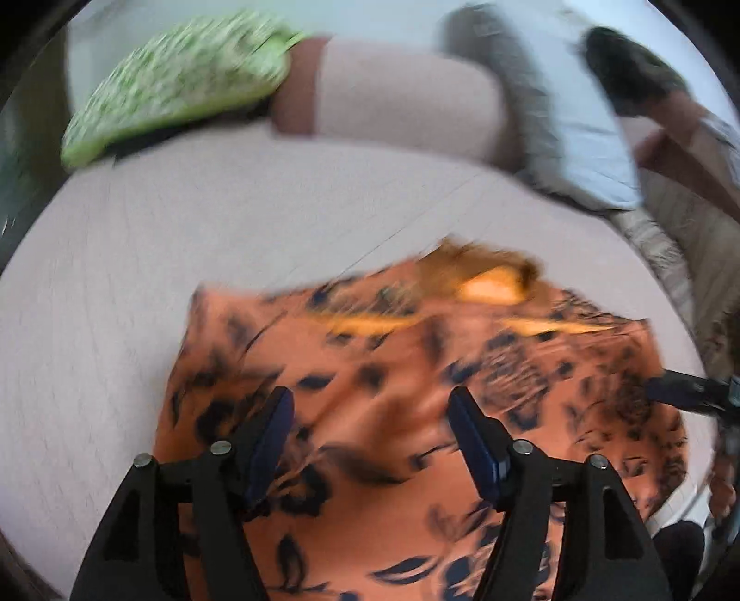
Give me the depth of point (433, 335).
roughly 0.186 m
How much farther than point (200, 440) is point (465, 155) from the camera?
roughly 0.379 m
Please give distance of point (465, 155) from point (595, 248).
roughly 0.313 m
Quick one: depth of point (385, 516)?
roughly 0.120 m
In this picture, how far from the camera is point (575, 180)?
roughly 0.373 m
